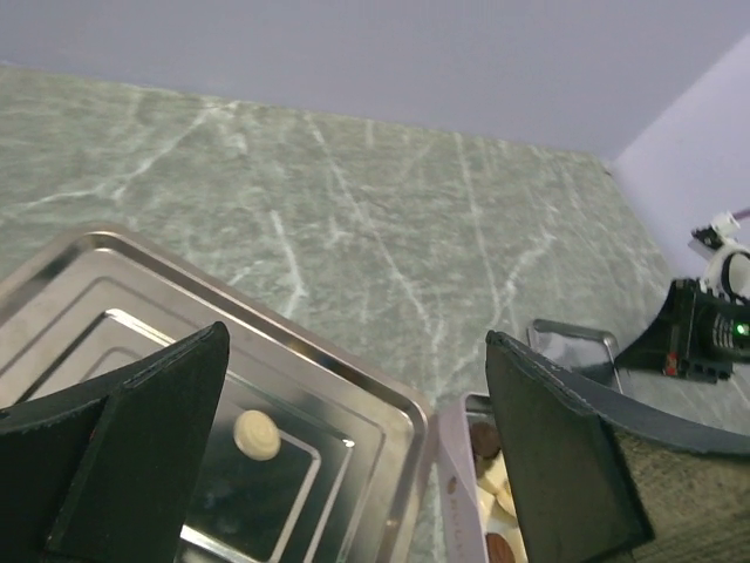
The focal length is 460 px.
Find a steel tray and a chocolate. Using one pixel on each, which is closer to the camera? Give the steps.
Steel tray: at (102, 298), depth ~ 35.2 cm
Chocolate: at (485, 439), depth ~ 40.0 cm
Comparison: 35.2 < 40.0
Closer: steel tray
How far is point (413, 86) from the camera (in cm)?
60.1
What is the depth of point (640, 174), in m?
0.843
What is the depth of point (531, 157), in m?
0.746
